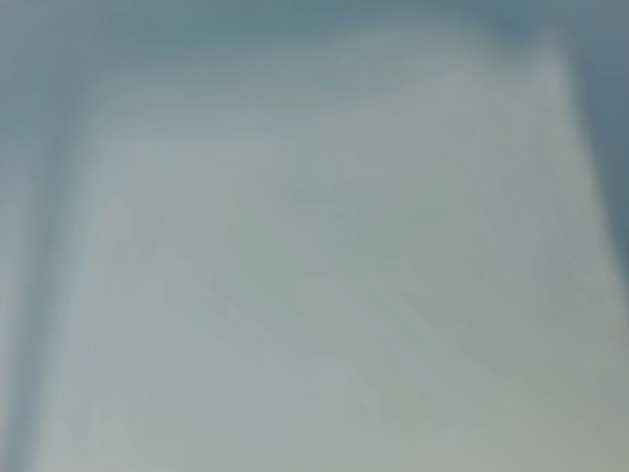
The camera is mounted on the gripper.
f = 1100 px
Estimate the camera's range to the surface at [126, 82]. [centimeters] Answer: 19 centimetres
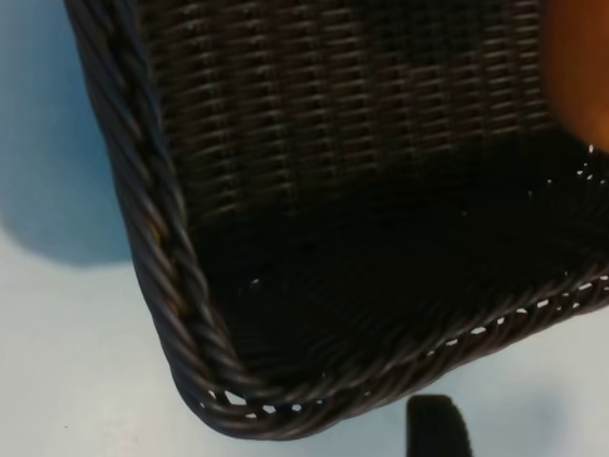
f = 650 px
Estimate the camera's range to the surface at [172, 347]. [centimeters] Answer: 10 centimetres
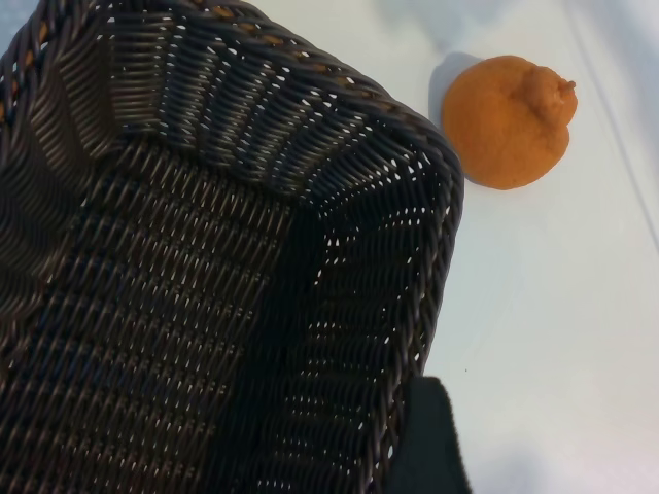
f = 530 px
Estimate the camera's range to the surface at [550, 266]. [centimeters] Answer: 26 centimetres
